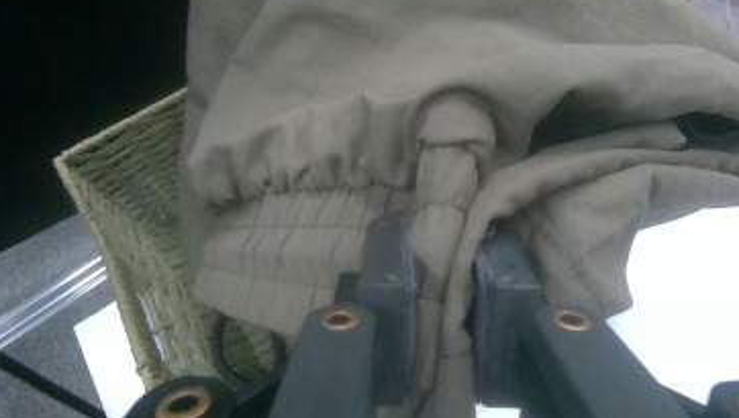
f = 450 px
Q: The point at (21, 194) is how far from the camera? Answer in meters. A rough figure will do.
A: Estimated at 1.10m.
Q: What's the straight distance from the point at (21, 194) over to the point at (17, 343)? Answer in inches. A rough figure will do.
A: Around 15in.
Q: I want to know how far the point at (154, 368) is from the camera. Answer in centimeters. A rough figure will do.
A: Somewhere near 24cm.
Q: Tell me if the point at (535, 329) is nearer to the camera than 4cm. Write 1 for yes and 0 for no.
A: 0
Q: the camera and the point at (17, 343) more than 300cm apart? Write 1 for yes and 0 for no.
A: 0
